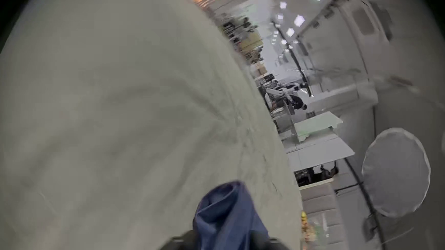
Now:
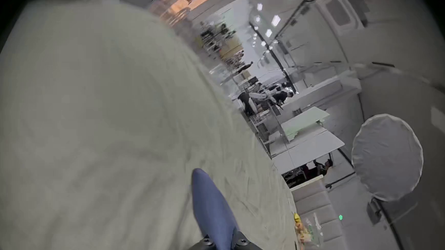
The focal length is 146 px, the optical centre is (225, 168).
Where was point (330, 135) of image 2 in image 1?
[340, 142]
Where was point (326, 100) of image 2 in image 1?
[341, 107]
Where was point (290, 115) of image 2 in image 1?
[304, 116]
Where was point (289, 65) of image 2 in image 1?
[307, 67]
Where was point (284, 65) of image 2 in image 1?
[303, 66]
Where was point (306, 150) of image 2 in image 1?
[314, 154]
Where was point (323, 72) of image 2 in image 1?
[341, 79]
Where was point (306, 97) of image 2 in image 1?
[321, 101]
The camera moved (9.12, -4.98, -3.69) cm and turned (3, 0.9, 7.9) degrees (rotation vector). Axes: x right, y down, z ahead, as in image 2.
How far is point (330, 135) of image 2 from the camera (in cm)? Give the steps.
In image 1: (340, 142)
Lens distortion: too large to triangulate
Depth by eye ≈ 288.0 cm
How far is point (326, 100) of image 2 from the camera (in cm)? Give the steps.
In image 1: (341, 107)
Lens distortion: too large to triangulate
Depth by eye ≈ 477.8 cm
